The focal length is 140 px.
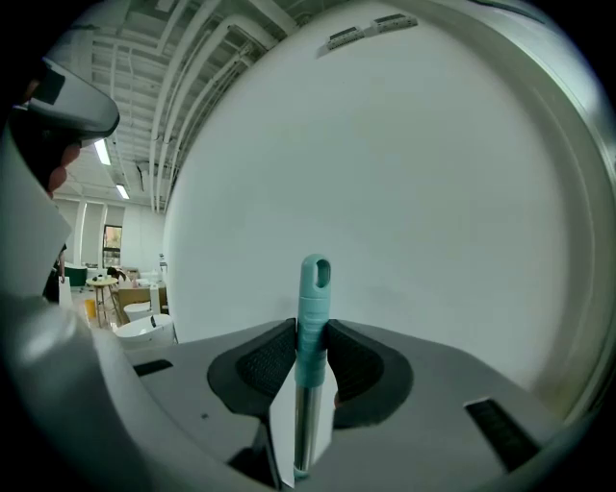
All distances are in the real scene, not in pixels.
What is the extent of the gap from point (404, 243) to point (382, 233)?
0.063 ft

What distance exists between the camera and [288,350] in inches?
3.68

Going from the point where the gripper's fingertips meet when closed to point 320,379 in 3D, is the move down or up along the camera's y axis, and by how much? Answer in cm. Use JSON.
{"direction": "down", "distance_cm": 5.8}

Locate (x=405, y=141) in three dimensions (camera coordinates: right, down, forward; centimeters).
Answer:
(8.5, -9.4, 9.9)

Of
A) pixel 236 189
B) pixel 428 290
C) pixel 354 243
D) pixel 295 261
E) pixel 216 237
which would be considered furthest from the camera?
pixel 216 237

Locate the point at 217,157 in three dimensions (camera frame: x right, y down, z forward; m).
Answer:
(-0.316, -0.304, 0.398)

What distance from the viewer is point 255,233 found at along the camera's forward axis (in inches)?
8.16

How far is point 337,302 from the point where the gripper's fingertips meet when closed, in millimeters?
37

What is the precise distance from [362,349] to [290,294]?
0.107 meters

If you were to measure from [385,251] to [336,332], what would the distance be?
0.231 ft

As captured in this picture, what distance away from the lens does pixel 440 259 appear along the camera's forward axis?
8.3 centimetres

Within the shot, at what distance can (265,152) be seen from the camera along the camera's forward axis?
217mm

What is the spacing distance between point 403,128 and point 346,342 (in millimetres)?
182

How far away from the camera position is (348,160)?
0.426 ft

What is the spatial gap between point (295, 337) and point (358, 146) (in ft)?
0.598

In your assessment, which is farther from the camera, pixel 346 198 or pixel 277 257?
pixel 277 257

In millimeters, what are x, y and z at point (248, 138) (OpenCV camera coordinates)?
(-137, -240, 266)

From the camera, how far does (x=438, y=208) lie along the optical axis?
0.086 m

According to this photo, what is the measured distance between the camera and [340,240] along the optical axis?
0.425 ft

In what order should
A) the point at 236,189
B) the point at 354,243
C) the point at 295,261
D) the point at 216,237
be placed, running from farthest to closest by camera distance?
the point at 216,237
the point at 236,189
the point at 295,261
the point at 354,243

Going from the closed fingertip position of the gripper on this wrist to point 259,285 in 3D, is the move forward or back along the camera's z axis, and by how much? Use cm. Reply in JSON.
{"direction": "forward", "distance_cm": 8.4}

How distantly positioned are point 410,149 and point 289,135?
0.170 metres

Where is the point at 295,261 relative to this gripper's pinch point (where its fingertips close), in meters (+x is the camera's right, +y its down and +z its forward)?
(-0.008, -0.036, 0.050)

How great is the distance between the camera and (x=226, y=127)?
0.406m

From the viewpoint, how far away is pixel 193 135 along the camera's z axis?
1243 mm

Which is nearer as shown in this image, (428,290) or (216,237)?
(428,290)
